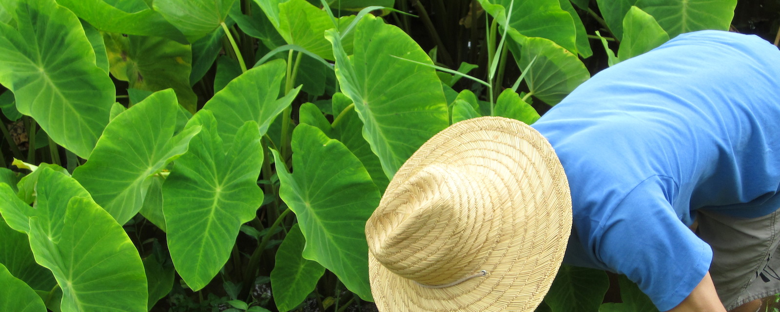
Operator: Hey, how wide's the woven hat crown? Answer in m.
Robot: 0.2 m
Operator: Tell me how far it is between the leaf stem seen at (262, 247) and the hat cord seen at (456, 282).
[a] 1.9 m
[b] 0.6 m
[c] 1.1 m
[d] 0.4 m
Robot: [b]
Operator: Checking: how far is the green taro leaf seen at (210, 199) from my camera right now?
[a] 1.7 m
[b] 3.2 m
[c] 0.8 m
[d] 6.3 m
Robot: [a]
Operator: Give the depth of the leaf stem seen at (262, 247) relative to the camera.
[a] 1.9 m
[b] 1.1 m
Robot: [a]
